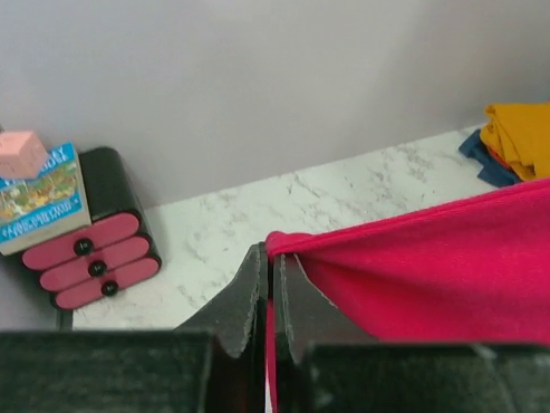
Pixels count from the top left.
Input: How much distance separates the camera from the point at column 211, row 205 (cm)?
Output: The estimated depth of the point at column 211, row 205 from the camera is 93.9 cm.
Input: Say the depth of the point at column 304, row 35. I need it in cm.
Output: From where the picture was taken, the point at column 304, row 35 is about 77.9 cm away.
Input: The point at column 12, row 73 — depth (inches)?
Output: From where the picture was taken, the point at column 12, row 73 is about 27.1 in away.
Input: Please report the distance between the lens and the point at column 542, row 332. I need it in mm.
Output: The camera is separated from the point at column 542, row 332 by 156 mm.
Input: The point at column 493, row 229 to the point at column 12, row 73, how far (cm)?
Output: The distance of the point at column 493, row 229 from the point at column 12, row 73 is about 76.9 cm.
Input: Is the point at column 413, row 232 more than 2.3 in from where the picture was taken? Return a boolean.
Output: True
